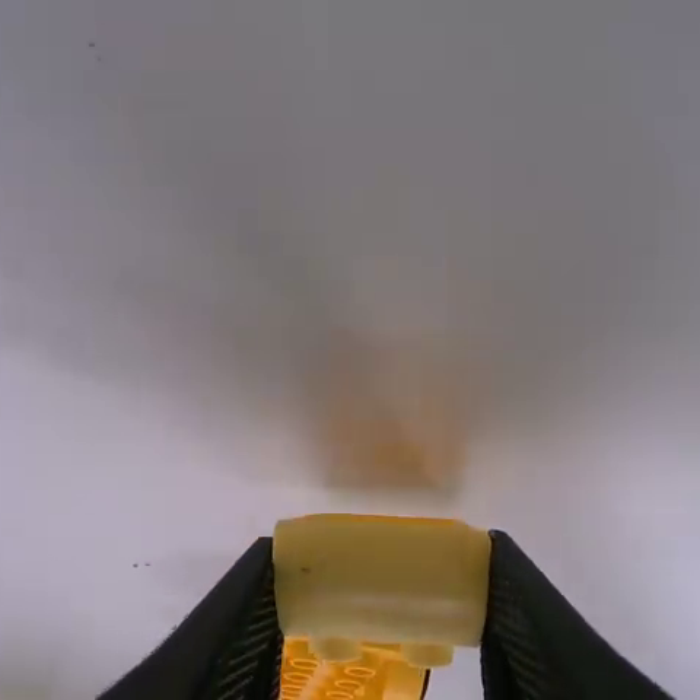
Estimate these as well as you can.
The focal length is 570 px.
Input: Where along the depth axis is the block at pixel column 382, row 585, counting from the camera?
a. 81 millimeters
b. 42 millimeters
Output: a. 81 millimeters
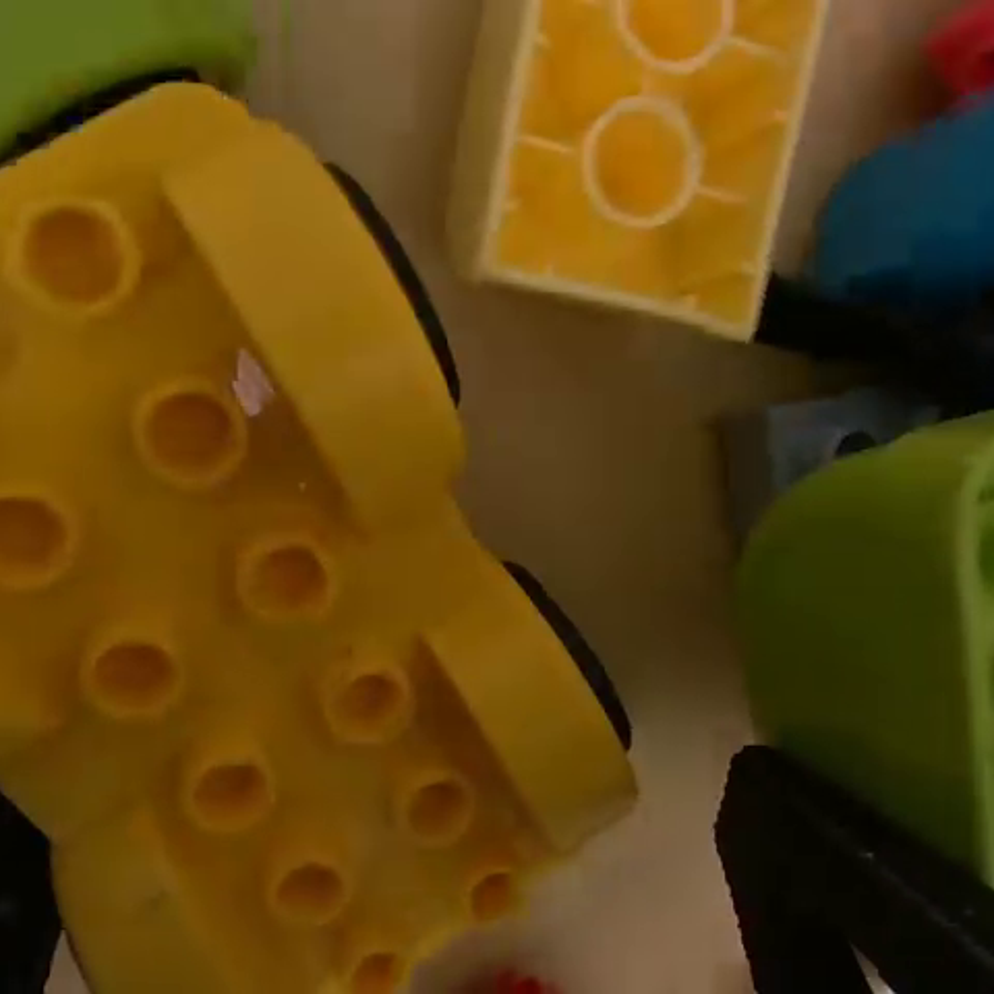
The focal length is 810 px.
Input: Where along the depth axis is the yellow-orange brick at pixel column 640, row 156, counting from the camera?
a. 90 millimeters
b. 46 millimeters
Output: a. 90 millimeters
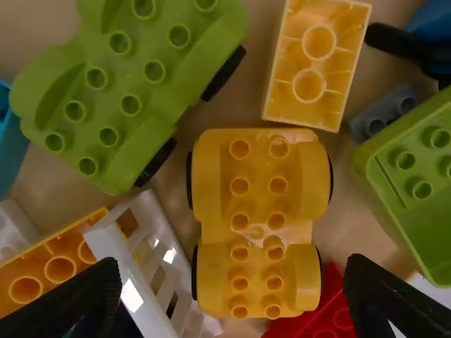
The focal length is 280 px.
Input: Where along the depth axis is the yellow block at pixel column 317, row 63, counting from the camera?
a. 215 millimeters
b. 58 millimeters
c. 112 millimeters
d. 411 millimeters
Output: c. 112 millimeters
